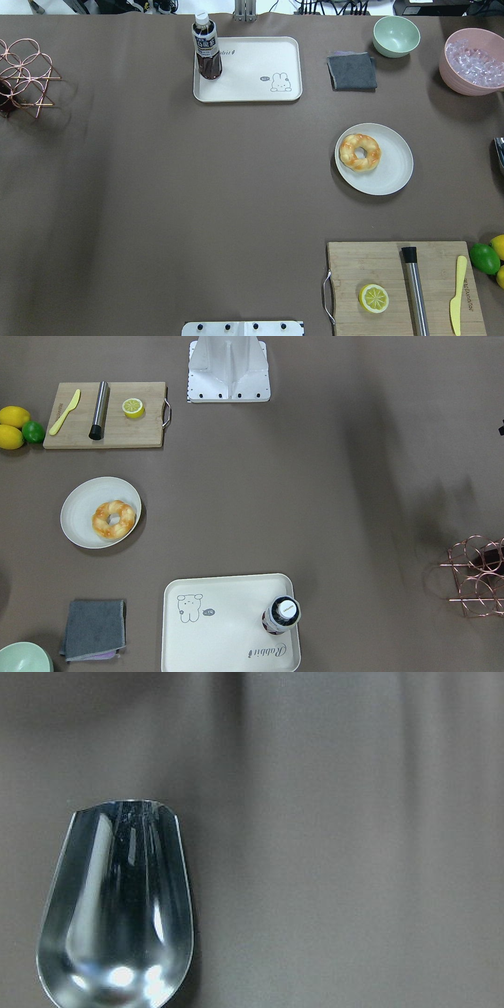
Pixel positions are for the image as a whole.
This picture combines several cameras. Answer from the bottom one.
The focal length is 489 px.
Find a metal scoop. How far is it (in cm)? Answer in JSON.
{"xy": [115, 915], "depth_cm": 32.0}
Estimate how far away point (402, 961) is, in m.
0.36
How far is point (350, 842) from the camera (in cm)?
35.9
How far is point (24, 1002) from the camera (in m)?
0.34
